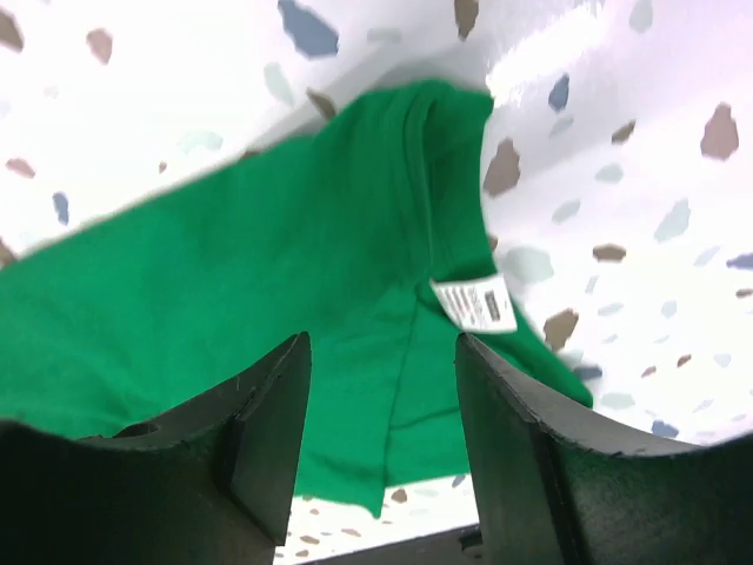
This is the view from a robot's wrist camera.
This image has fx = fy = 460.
Which side of the green cloth seen at column 235, row 306 would you tap to send it toward the middle of the picture, left or right?
left
Is a leftward sweep from the image centre the one that risks meeting the green cloth seen at column 235, row 306?
yes
